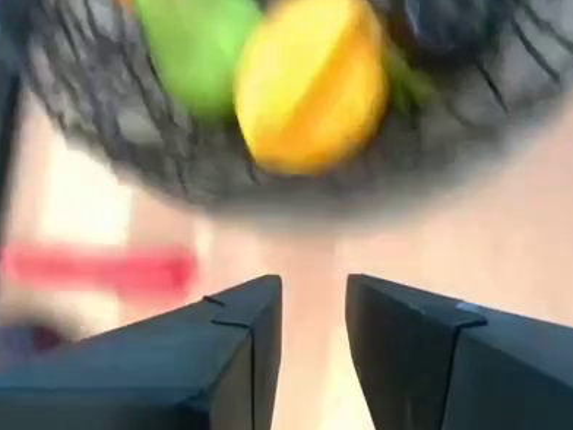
Q: What's the camera depth reading for the surface at (32, 334)? I need it in centimeters. Leave out the unit.
A: 29.1
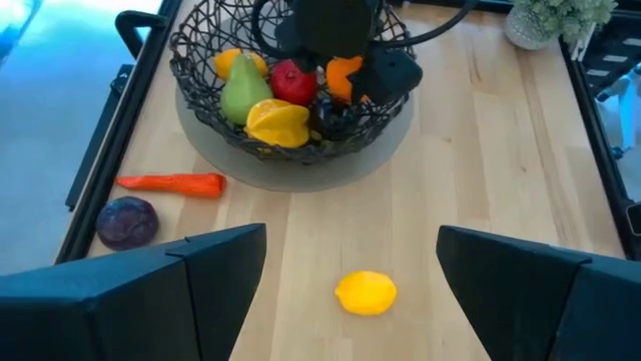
Q: What's the camera depth reading for the surface at (77, 115)? I need it in centimeters. Leave out the unit.
A: 141.5
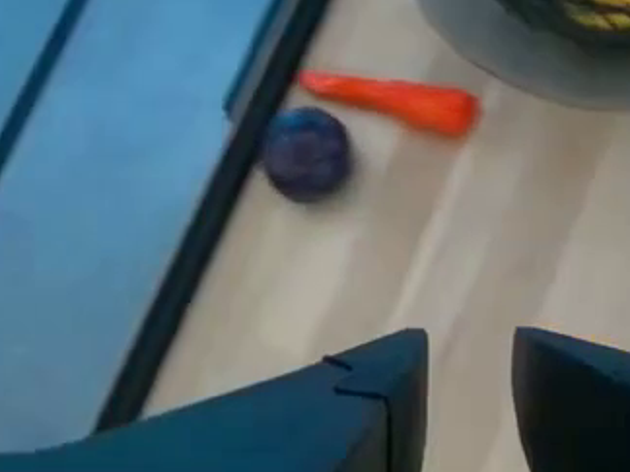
Q: What's the camera depth reading for the surface at (154, 168)? I need it in centimeters. Leave out the unit.
A: 154.9
